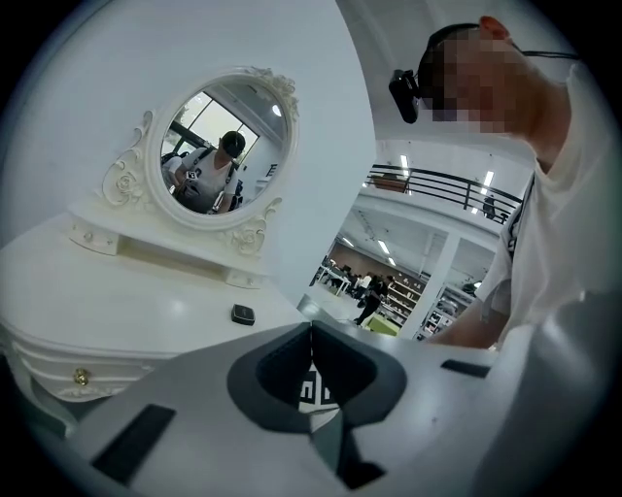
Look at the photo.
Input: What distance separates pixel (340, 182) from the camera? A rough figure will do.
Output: approx. 36 in
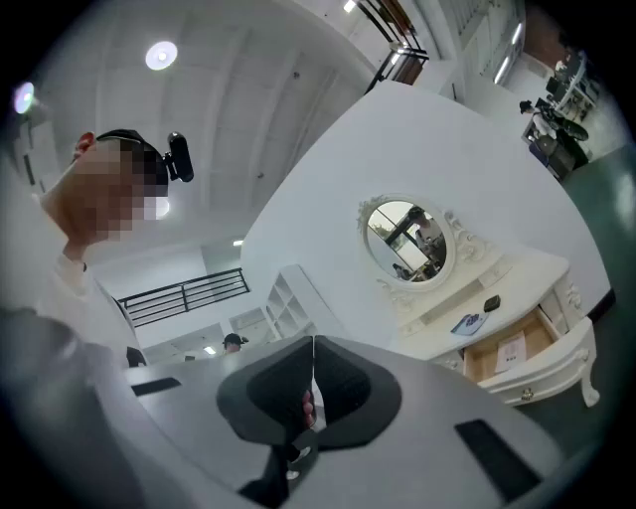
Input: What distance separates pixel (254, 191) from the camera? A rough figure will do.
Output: approx. 169 in
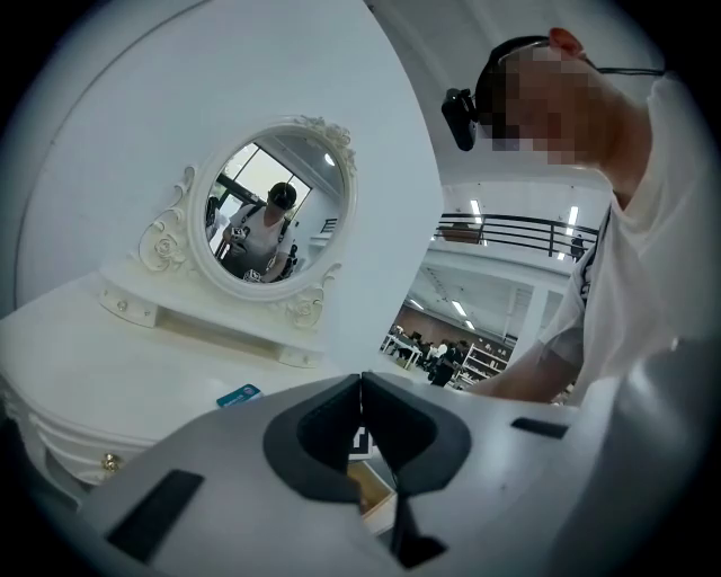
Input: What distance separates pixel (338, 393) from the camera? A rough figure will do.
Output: approx. 3 in
